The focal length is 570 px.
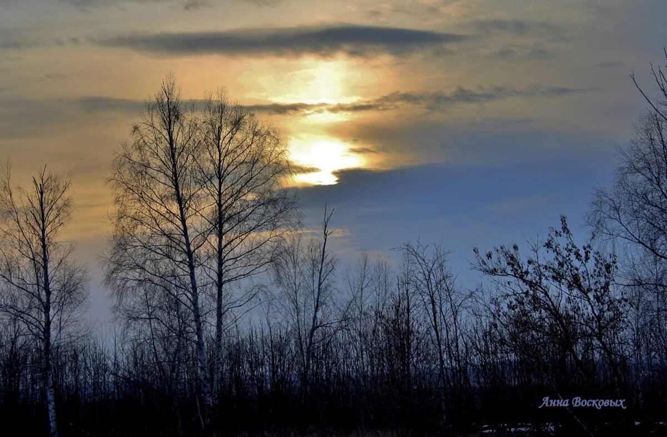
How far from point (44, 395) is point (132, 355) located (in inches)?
336

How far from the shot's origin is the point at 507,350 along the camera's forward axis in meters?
19.7

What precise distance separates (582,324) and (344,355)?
15.3m

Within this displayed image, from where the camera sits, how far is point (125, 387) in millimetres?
31453

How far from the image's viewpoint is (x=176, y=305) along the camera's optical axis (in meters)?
26.7

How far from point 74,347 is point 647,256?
34.2m

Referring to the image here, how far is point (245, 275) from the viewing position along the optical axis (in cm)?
2588

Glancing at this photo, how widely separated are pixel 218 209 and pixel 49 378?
13499 millimetres

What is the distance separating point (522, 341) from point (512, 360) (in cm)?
331

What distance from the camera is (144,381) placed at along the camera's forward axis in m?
22.7

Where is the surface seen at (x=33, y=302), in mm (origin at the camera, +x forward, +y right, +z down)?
(32406, -16956, 4737)

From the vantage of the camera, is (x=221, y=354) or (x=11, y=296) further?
(x=11, y=296)

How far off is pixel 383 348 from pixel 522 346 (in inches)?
281

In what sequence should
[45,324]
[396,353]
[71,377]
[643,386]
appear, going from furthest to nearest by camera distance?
[71,377] → [45,324] → [396,353] → [643,386]

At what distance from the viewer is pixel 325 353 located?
2859 cm

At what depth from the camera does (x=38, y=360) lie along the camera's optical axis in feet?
109

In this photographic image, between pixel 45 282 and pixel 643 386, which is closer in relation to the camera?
pixel 643 386

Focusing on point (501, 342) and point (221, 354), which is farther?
point (221, 354)

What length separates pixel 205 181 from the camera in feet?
86.3

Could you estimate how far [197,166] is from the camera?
86.6 feet

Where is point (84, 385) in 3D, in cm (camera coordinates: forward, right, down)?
(3541, -1534, 1032)

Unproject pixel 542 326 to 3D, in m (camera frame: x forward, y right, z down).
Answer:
(18.62, 6.77, 3.52)

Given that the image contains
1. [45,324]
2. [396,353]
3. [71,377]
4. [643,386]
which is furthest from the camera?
[71,377]
